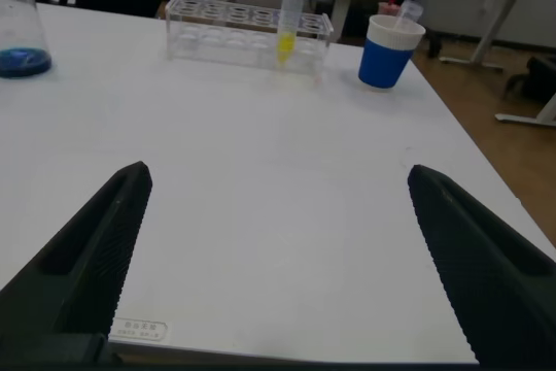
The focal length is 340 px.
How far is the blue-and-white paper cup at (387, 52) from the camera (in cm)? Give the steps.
Real size ≈ 6.4 cm
Edges: (365, 47), (410, 57)
Apparent size = √((410 − 365)² + (57 − 47)²) = 46 px
Depth = focal length × real size / apparent size = 340 × 6.4 / 46 = 47.3 cm
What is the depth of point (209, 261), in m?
0.262
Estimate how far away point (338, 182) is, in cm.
34.7
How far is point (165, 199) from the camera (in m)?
0.302
